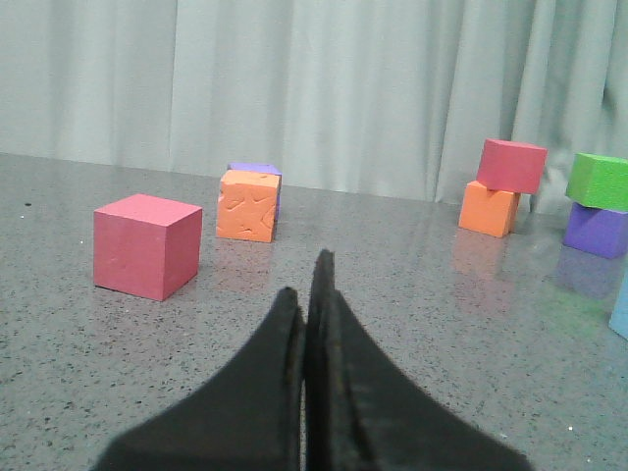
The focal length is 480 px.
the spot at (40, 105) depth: 0.761m
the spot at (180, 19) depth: 0.727m
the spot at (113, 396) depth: 0.259m
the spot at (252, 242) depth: 0.511m
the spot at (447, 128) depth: 0.768m
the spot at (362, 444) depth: 0.062m
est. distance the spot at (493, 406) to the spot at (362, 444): 0.264m
